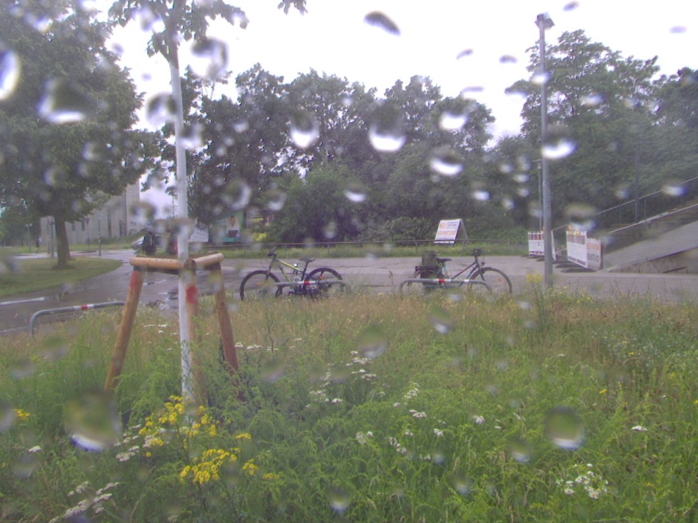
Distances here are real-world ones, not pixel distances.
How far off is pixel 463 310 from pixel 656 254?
9750 mm

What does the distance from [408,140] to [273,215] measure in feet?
50.3

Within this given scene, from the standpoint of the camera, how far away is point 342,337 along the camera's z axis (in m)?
6.29

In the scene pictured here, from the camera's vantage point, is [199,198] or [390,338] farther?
[199,198]

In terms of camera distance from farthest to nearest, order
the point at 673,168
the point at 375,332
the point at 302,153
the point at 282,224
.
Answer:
the point at 302,153 → the point at 282,224 → the point at 673,168 → the point at 375,332

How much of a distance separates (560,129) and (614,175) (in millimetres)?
8590

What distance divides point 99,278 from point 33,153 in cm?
512

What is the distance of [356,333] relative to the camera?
648 cm

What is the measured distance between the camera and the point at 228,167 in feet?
173

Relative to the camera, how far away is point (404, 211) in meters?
42.9

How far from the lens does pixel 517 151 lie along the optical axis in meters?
43.3

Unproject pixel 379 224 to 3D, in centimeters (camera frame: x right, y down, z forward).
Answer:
(234, -277, 4337)

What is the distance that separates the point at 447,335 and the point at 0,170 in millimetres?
18306

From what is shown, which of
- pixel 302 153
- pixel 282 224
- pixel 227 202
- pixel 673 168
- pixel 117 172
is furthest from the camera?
pixel 302 153

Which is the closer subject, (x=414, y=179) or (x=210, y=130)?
(x=414, y=179)

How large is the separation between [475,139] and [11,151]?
3471 centimetres

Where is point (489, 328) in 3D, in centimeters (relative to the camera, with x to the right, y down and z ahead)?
(152, 70, 616)

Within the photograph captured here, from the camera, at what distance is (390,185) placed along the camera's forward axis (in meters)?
46.7

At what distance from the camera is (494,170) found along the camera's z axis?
42.0 m

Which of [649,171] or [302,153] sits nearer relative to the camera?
[649,171]

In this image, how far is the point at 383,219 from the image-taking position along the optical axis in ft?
143

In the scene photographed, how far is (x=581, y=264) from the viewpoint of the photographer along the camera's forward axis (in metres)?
16.8

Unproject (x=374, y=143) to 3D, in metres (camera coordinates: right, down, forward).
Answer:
(2.44, -11.27, 55.29)
